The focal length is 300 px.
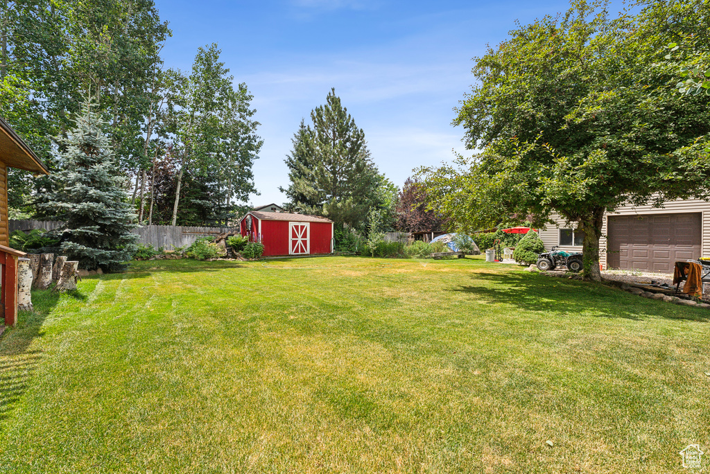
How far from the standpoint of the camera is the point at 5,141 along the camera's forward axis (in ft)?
17.7

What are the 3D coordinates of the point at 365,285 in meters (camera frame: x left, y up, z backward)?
(-0.27, -1.30, -8.10)

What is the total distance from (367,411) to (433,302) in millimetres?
4092

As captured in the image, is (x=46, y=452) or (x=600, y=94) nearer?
(x=46, y=452)

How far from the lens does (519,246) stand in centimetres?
1480

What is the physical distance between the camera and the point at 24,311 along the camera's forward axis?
4723 mm

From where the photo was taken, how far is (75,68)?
15602mm

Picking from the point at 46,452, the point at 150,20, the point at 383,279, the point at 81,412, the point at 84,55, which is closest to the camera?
the point at 46,452

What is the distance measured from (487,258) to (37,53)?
2480cm

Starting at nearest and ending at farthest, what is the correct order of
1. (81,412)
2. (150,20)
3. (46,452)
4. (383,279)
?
(46,452) → (81,412) → (383,279) → (150,20)

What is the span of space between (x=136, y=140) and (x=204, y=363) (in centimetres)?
2096

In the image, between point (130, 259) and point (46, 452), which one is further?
point (130, 259)

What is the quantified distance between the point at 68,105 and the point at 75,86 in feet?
4.42

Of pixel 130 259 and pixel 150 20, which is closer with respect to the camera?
pixel 130 259

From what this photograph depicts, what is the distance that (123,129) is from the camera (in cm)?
1766

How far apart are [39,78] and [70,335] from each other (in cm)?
1898

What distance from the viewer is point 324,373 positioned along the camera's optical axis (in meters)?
2.98

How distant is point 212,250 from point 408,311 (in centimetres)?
1319

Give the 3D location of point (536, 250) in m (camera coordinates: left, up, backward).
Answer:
(-8.58, -0.64, -14.21)

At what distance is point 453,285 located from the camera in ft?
27.1

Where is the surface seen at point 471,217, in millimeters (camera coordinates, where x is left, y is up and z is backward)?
(-2915, 476, -7492)

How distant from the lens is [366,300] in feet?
20.6

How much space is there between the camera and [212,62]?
22.3m
